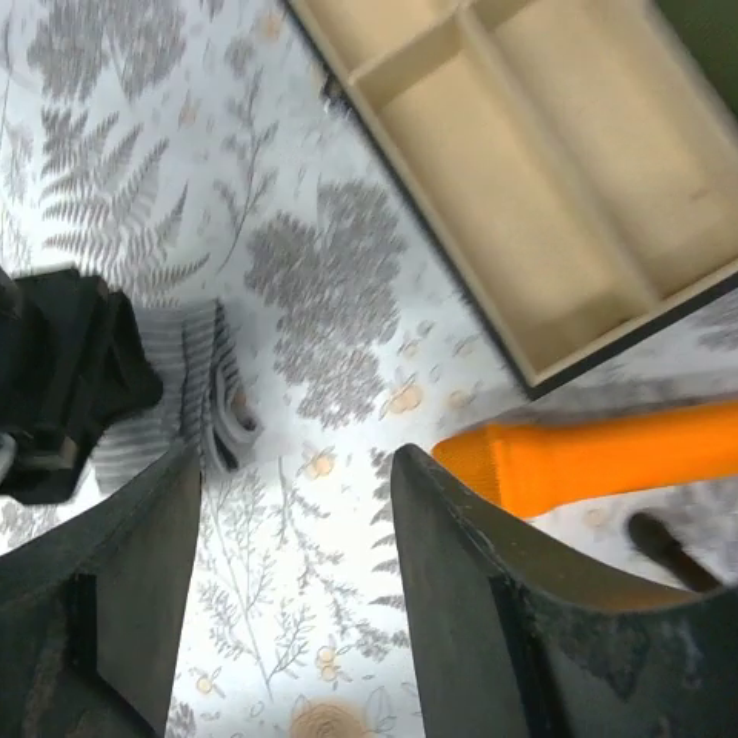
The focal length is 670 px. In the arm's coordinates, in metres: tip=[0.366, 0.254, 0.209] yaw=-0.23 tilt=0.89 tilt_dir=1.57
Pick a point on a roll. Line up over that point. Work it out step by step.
Roll: pixel (209, 377)
Spot straight below the gripper: (406, 405)
Offset right in the picture ≈ -0.110 m
Offset up in the picture ≈ 0.015 m
Picture right, in the arm's axes = (cos(yaw), sin(yaw)) = (cos(-0.23), sin(-0.23)) = (0.974, -0.228)
Picture up, in the arm's axes = (-sin(yaw), cos(yaw)) = (0.228, 0.974)
Move = offset right * picture right + offset up * picture up = -0.110 * (0.974, -0.228) + 0.015 * (0.228, 0.974) = (-0.104, 0.040) m
New position = tip + move = (0.366, 0.254) + (-0.104, 0.040) = (0.262, 0.294) m
Distance to move = sqrt((-0.104)^2 + 0.040^2) = 0.111 m
Lined up to begin with (within 0.02 m)? 0.111 >= 0.02, so no
